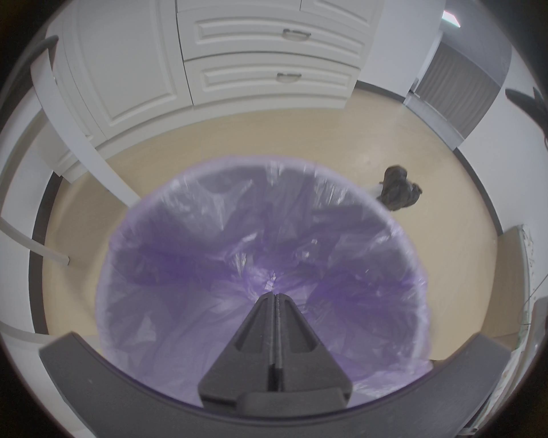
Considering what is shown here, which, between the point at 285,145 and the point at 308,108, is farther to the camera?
the point at 308,108

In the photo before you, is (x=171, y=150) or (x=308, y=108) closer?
(x=171, y=150)

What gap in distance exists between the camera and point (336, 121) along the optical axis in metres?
0.613

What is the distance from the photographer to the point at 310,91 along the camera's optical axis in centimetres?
55.4

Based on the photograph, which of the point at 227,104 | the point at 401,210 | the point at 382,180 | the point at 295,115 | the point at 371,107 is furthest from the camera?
the point at 371,107

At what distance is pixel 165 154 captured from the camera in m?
0.431

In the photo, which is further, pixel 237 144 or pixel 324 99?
pixel 324 99

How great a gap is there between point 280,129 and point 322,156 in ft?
0.671

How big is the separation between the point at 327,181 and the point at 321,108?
83.6 cm

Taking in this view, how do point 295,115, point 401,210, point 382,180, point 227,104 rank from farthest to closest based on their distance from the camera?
1. point 295,115
2. point 227,104
3. point 382,180
4. point 401,210

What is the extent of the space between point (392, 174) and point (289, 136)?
0.385 m

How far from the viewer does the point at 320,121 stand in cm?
58.9

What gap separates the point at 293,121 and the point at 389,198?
50.3 centimetres

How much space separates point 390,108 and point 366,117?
731mm

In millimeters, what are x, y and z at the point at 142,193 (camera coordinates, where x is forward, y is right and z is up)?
(357, -402, 82)

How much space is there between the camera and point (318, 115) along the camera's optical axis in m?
0.616

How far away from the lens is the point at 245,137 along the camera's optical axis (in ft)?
1.599

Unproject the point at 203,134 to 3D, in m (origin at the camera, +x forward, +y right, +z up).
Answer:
(0.486, -0.268, 0.327)

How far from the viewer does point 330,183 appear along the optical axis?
0.101 m

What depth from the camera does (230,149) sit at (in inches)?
17.81

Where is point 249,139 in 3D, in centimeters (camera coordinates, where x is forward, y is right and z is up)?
(48.5, -8.7, 28.9)

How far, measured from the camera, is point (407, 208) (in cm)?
41.3

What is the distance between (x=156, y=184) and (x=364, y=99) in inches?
62.01
